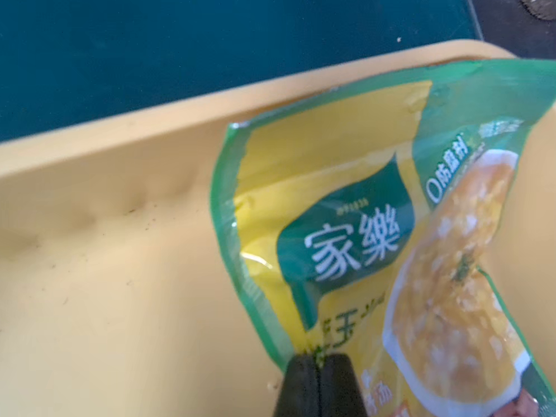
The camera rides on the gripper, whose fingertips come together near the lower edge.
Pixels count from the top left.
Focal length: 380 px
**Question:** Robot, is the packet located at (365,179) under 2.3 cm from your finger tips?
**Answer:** Nope.

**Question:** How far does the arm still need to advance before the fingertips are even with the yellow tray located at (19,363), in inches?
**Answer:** The yellow tray located at (19,363): 0.5 in.

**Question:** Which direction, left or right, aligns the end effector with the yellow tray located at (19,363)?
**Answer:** Left, no doubt.

